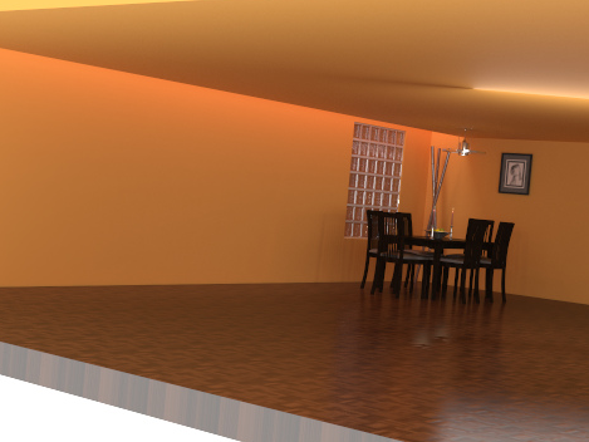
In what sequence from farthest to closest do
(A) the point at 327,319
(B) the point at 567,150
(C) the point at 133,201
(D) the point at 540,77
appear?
(B) the point at 567,150 → (C) the point at 133,201 → (A) the point at 327,319 → (D) the point at 540,77

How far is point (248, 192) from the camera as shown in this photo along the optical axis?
34.6ft

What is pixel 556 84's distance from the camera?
7099mm

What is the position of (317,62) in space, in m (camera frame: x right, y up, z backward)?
(0.14, 0.98, -6.89)

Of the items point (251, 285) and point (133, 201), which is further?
point (251, 285)

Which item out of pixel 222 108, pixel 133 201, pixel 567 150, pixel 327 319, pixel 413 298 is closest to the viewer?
pixel 327 319

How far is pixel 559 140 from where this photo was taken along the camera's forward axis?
12.1 meters

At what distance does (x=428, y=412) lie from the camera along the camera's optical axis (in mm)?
4913

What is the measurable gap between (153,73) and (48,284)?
1.85 m

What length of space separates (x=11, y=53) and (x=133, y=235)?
1.98 meters

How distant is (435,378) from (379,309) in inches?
136

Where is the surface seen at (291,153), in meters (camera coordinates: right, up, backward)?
(-0.03, 0.67, -11.07)

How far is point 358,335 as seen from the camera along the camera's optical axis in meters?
7.40

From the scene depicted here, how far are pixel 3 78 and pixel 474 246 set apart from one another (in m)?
4.93

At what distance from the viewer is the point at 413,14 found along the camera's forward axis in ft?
16.0

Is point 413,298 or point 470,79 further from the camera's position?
point 413,298

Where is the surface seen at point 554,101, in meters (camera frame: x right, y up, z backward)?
(1.84, 0.85, -8.11)

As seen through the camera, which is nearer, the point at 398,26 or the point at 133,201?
the point at 398,26

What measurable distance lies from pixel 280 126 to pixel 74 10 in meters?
5.45

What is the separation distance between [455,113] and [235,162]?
80.6 inches

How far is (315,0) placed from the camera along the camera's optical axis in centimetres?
472

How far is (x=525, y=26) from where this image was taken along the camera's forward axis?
5004 millimetres

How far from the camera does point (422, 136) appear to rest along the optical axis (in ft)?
43.1
